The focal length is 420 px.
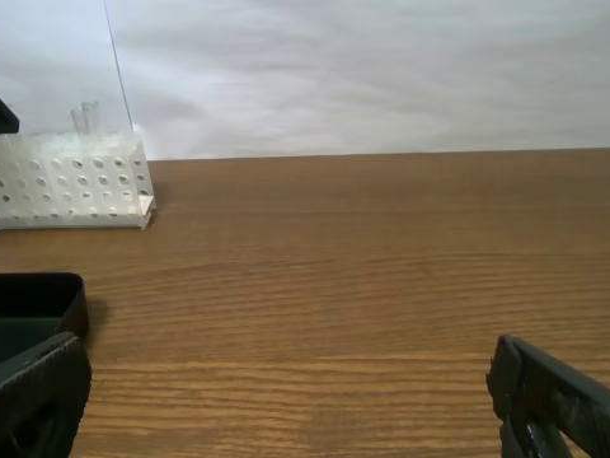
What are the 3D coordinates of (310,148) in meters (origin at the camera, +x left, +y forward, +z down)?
(-0.008, 0.620, -0.120)

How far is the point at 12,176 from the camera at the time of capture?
419 mm

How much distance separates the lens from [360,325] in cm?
33.5

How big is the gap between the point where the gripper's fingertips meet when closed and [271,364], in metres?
0.216

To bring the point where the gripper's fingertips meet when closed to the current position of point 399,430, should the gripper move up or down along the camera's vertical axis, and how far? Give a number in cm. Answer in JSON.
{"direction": "down", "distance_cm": 9.6}

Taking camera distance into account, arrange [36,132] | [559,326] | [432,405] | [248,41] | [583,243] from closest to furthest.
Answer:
[432,405], [559,326], [583,243], [248,41], [36,132]

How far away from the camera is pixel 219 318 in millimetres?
339

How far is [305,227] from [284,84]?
228mm

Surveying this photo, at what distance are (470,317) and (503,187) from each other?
258 millimetres

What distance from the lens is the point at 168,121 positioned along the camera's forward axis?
0.587 meters

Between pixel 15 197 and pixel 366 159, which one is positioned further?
pixel 366 159

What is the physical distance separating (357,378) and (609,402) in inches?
9.35

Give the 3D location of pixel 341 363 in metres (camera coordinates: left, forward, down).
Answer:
(-0.026, 0.303, 0.098)

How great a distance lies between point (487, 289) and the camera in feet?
1.220

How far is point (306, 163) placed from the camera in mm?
600

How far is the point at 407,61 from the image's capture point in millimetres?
561

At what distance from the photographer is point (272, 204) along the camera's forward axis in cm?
50.1

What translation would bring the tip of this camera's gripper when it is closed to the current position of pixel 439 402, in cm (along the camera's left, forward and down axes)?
(-9.2, 17.8, 8.5)

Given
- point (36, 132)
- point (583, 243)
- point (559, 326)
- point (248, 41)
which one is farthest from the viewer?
point (36, 132)

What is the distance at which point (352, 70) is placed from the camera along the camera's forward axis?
0.565m

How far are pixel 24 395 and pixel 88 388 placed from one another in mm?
20

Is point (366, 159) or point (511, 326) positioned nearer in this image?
point (511, 326)

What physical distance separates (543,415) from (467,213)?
0.434 metres

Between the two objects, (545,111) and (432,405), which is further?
(545,111)

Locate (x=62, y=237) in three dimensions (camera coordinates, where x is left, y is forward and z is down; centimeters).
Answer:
(26.6, 44.4, 0.9)

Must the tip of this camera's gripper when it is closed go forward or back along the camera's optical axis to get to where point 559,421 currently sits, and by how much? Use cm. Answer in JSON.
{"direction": "back", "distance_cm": 2.7}

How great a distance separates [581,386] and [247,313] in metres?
0.294
